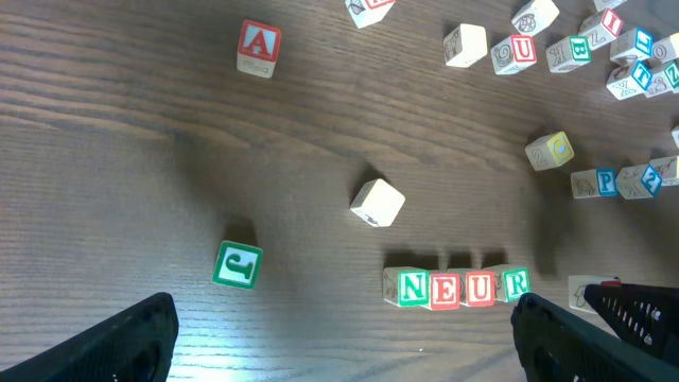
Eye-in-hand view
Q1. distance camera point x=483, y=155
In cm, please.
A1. about 36.5 centimetres

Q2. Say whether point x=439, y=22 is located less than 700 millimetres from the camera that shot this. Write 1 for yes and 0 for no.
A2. 1

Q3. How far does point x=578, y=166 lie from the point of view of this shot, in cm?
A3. about 40.8 centimetres

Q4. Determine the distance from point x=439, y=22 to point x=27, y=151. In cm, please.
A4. about 38.1 centimetres

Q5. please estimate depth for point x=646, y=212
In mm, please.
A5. about 436 millimetres

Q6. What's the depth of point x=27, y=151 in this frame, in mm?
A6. about 240 millimetres

